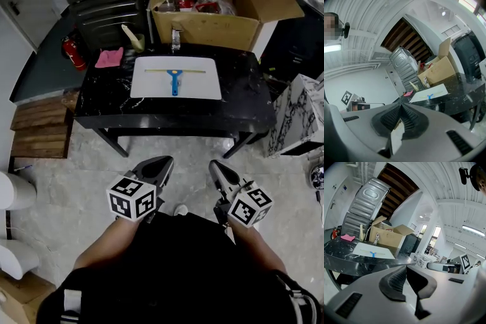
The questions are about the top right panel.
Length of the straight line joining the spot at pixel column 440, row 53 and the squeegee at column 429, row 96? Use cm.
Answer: 83 cm
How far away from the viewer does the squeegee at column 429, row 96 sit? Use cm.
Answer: 61 cm
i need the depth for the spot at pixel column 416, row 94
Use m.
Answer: 0.74 m
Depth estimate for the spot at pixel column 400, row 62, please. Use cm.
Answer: 117 cm
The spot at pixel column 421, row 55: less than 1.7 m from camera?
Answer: no
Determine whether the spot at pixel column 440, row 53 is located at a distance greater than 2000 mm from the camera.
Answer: no
